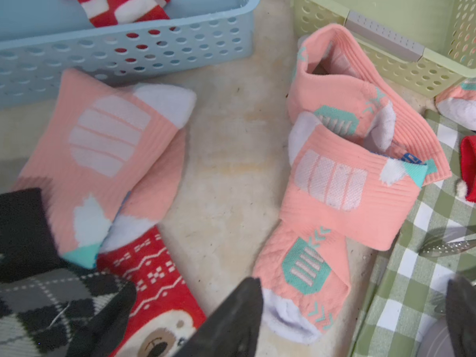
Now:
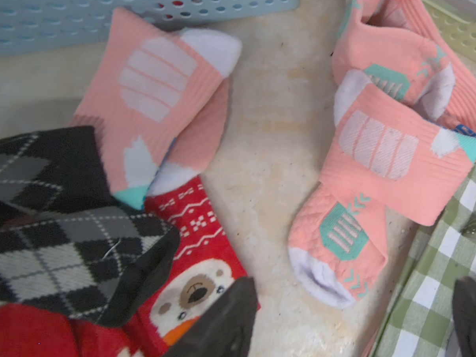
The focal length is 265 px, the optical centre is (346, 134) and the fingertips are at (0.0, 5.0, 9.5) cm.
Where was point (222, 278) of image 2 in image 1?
[183, 330]
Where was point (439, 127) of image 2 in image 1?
[386, 158]
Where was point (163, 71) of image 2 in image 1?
[116, 127]
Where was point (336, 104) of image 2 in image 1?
[289, 145]
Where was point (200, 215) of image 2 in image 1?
[158, 266]
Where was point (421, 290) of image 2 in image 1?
[384, 314]
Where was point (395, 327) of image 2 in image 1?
[361, 355]
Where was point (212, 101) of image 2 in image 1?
[168, 151]
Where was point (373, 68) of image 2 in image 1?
[323, 109]
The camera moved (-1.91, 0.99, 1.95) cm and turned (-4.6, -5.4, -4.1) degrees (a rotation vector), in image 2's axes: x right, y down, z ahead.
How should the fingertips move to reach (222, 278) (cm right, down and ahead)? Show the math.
In image 1: (183, 330)
Lens distortion: small, but non-square pixels can throw off triangulation
Estimated depth ~ 22.7 cm
Right of the camera ~ -10.6 cm
Down from the camera ~ 11.5 cm
Offset = (right, down, depth) - fingertips = (-10.6, 11.5, 22.7) - (0.0, 5.0, 9.5) = (-10.6, 6.5, 13.2) cm
Between the fingers? no
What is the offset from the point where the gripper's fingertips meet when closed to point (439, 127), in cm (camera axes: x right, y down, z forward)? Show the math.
In image 1: (386, 158)
Lens distortion: small
With the camera's turn undone = (386, 158) rotated by (4.6, 5.4, 4.1) degrees = (411, 141)
Parallax in x = 411 - 439 = -28 px
Pixels from centre = 411 - 346 = 65 px
Depth = (focal length * move right - pixels from centre * move ahead) / parallax = (265 * (-1.91) - 65 * 1.95) / (-28) = (-506.15 - 126.75) / (-28) = -632.9 / (-28) = 22.6 cm
Right of the camera = (x - centre x) * depth / focal length = (439 - 346) * 22.6 / 265 = 7.9 cm
Down from the camera = (y - centre y) * depth / focal length = (127 - 134) * 22.6 / 265 = -0.6 cm
Offset = (right, down, depth) - fingertips = (7.9, -0.6, 22.6) - (0.0, 5.0, 9.5) = (7.9, -5.6, 13.1) cm
Between the fingers? no
